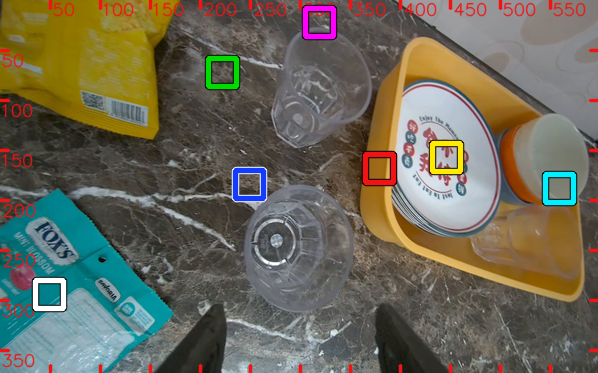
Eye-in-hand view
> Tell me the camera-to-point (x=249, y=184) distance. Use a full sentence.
Measured from the camera, point (x=249, y=184) is 24.8 cm away.
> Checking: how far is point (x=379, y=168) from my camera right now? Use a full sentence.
The estimated depth of point (x=379, y=168) from the camera is 23.9 cm.
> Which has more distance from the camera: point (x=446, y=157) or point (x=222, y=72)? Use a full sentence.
As for point (x=222, y=72) and point (x=446, y=157), the farther away is point (x=446, y=157).
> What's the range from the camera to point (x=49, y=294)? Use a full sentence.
Measured from the camera, point (x=49, y=294) is 16.4 cm away.
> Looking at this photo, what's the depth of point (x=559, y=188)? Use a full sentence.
Point (x=559, y=188) lies at roughly 32.0 cm from the camera.
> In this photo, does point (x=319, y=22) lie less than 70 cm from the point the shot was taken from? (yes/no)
Yes
